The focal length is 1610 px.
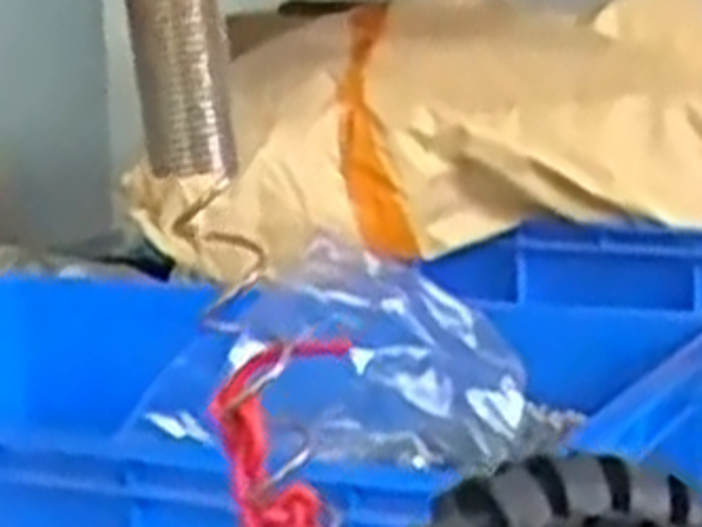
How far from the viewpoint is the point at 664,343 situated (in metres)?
1.080

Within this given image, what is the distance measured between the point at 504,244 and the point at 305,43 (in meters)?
0.259

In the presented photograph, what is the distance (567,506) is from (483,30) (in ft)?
4.643

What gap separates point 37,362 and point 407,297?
457 mm

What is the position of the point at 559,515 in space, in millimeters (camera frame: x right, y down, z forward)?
(19, 22, 142)

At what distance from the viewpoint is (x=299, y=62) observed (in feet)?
4.793

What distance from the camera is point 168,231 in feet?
4.637

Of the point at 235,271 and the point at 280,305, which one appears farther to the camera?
the point at 235,271

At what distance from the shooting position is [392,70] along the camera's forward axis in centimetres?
147.7

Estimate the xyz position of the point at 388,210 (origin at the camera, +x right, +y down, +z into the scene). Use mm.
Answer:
(32, -45, 1390)

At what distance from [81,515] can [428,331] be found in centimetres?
20.4

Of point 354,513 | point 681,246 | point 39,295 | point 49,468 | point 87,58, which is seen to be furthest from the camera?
point 87,58

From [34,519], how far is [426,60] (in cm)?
78.5

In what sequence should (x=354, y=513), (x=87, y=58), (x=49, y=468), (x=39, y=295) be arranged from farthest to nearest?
(x=87, y=58) → (x=39, y=295) → (x=49, y=468) → (x=354, y=513)

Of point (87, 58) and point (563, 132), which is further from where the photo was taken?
point (87, 58)

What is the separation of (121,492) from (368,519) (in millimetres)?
133

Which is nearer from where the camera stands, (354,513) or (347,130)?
(354,513)

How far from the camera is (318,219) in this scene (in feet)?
4.587

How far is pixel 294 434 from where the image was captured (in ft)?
2.984

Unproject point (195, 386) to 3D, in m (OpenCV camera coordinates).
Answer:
(-0.087, 0.069, 0.904)

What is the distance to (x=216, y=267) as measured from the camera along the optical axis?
4.667 feet

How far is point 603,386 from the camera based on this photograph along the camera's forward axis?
1110 millimetres

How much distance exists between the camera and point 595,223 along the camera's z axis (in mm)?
1427
